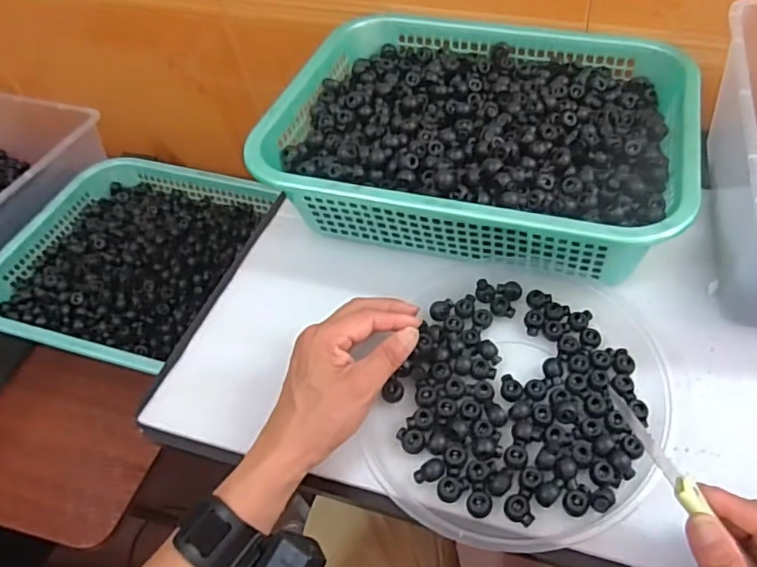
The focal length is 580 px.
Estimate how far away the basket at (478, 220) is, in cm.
56.9
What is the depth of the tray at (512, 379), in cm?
45.0
